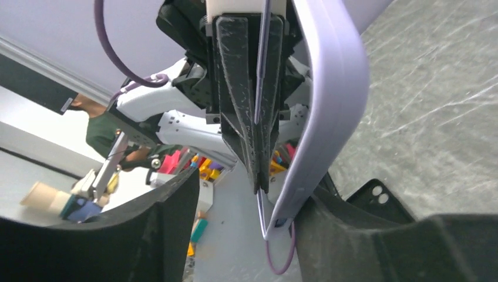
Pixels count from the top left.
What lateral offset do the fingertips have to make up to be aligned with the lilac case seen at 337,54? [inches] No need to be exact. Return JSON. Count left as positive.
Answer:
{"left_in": -1}
